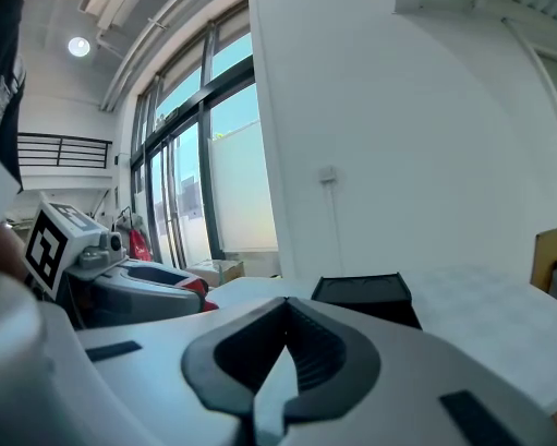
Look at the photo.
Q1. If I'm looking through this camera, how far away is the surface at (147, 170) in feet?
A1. approx. 7.7 ft

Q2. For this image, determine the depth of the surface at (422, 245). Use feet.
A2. approx. 2.2 ft

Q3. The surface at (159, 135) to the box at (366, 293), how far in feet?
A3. approx. 9.8 ft

